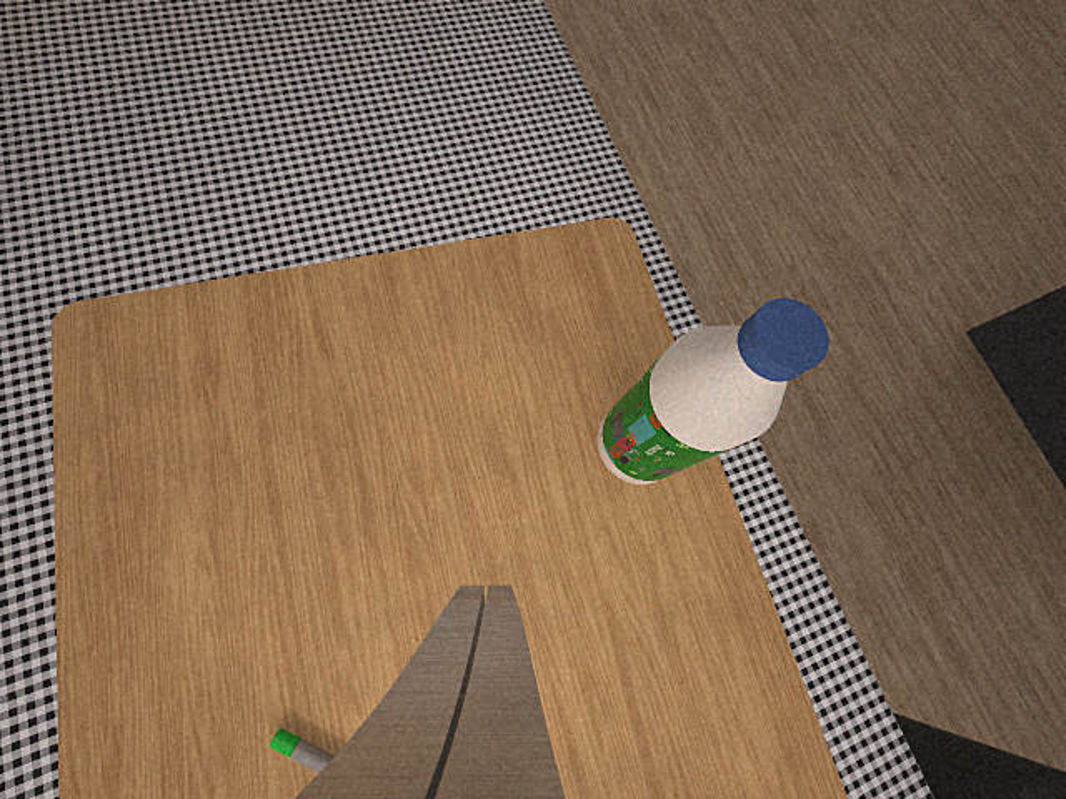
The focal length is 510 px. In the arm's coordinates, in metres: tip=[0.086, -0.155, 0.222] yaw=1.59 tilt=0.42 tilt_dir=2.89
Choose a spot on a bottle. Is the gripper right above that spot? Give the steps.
Bottle: pixel (710, 392)
Going straight down, the gripper lands at: (473, 577)
Error right in the image ≈ 0.097 m
Error up in the image ≈ 0.077 m
Image right, in the arm's axes = (cos(yaw), sin(yaw)) = (cos(1.59), sin(1.59)) = (-0.019, 1.000)
Image up, in the arm's axes = (-sin(yaw), cos(yaw)) = (-1.000, -0.019)
Move = error right × image right + error up × image up = 0.097 × (-0.019, 1.000) + 0.077 × (-1.000, -0.019) = (-0.079, 0.096) m
New position = tip + move = (0.086, -0.155) + (-0.079, 0.096) = (0.007, -0.059) m
Length of the move = √((-0.079)² + 0.096²) = 0.124 m
Lined up (within 0.02 m)? 0.124 ≥ 0.02, so no
